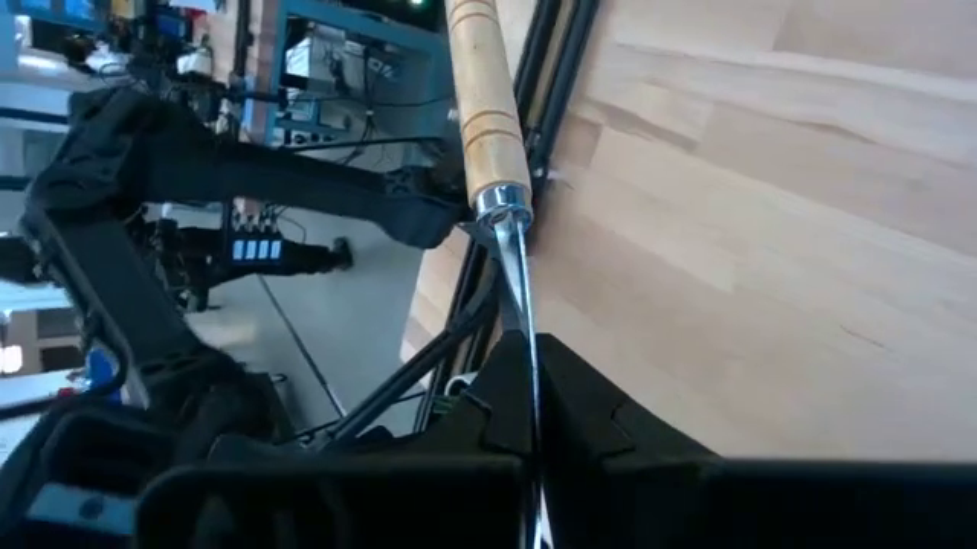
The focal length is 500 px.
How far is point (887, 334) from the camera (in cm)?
33.0
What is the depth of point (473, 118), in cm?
12.2
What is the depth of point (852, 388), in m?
0.346
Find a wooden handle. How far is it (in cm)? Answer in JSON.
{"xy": [496, 166], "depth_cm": 11.3}
